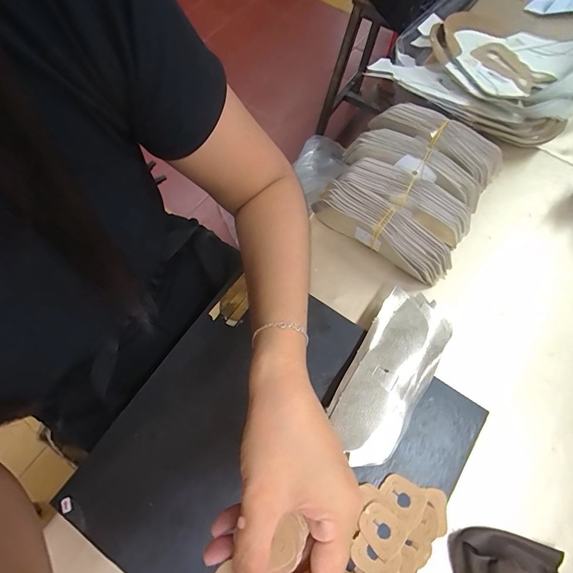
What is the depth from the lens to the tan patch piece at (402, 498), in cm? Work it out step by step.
Edges: (377, 489), (423, 512)
Real size across the line of sight ≈ 4.8 cm
Size in pixels = √((423 − 377)² + (512 − 489)²) = 51 px
Focal length ≈ 340 px
Depth = focal length × real size / size in pixels = 340 × 4.8 / 51 = 32.0 cm
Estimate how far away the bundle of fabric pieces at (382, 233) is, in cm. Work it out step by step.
Edges: (323, 193), (450, 268)
Real size across the line of sight ≈ 17.9 cm
Size in pixels = √((450 − 323)² + (268 − 193)²) = 147 px
Depth = focal length × real size / size in pixels = 340 × 17.9 / 147 = 41.4 cm
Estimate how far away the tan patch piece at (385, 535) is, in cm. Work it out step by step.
Edges: (362, 512), (404, 545)
Real size across the line of sight ≈ 4.7 cm
Size in pixels = √((404 − 362)² + (545 − 512)²) = 53 px
Depth = focal length × real size / size in pixels = 340 × 4.7 / 53 = 30.2 cm
